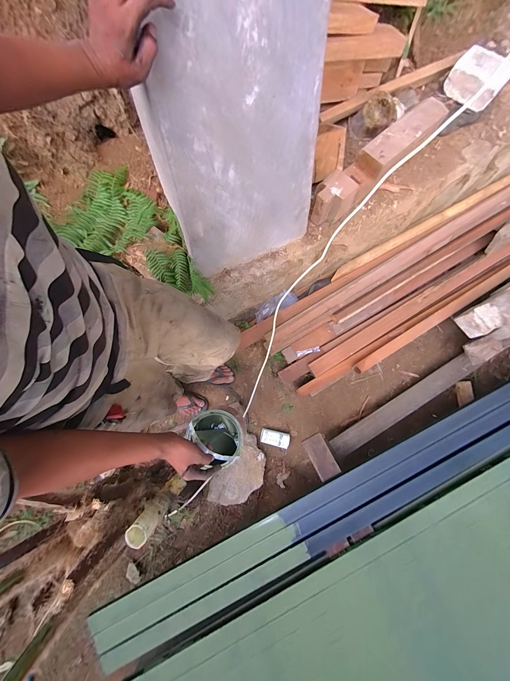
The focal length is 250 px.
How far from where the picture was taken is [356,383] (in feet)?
4.24

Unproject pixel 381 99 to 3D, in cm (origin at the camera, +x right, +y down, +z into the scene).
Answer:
(49.2, -93.8, 96.7)

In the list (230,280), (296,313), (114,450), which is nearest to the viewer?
(114,450)

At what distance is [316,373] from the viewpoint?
113.8 centimetres

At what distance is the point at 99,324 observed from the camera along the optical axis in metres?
0.39

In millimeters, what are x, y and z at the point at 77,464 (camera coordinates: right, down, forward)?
(-274, 191, 383)

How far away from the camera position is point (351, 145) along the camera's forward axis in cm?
105.9

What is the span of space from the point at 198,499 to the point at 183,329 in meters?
0.96

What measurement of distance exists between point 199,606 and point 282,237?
4.595 feet

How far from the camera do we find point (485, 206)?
1.24 metres

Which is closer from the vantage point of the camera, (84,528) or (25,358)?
(25,358)

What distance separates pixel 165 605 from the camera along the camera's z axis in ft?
2.96

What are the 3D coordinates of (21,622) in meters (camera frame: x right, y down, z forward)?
(-1.182, 1.430, 1.257)

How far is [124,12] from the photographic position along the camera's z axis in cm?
33.8

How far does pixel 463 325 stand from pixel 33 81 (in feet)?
4.63

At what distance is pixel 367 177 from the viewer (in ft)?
3.12

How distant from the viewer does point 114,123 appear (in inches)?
38.24

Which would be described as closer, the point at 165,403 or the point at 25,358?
the point at 25,358

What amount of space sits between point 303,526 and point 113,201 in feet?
4.83

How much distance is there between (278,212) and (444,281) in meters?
0.93

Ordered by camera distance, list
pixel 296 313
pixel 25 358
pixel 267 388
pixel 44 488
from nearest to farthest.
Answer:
1. pixel 25 358
2. pixel 44 488
3. pixel 296 313
4. pixel 267 388

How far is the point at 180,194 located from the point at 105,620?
4.803ft

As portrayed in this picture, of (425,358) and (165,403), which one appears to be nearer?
(165,403)
